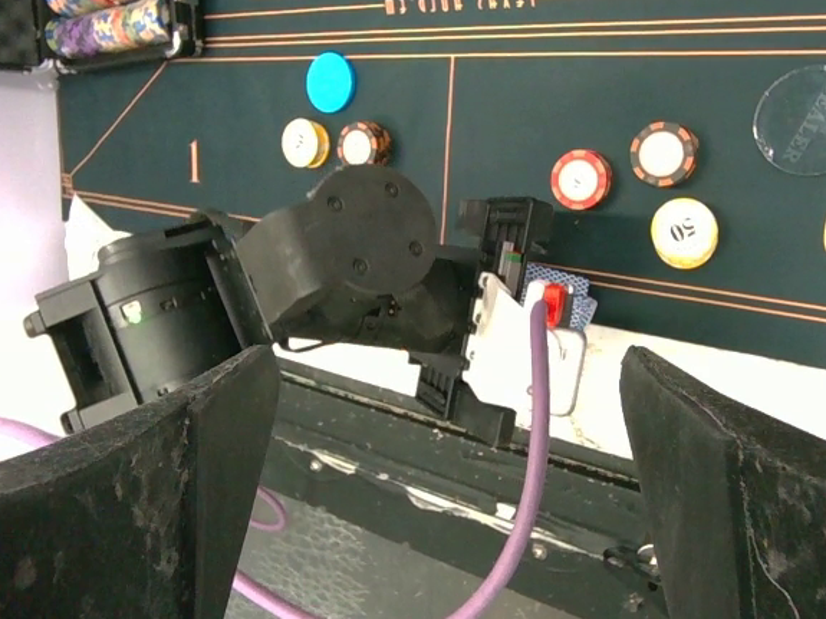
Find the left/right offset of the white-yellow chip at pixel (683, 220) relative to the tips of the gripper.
right by 138 millimeters
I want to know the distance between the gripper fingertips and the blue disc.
around 442 millimeters
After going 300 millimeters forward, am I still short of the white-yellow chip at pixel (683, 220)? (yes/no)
no
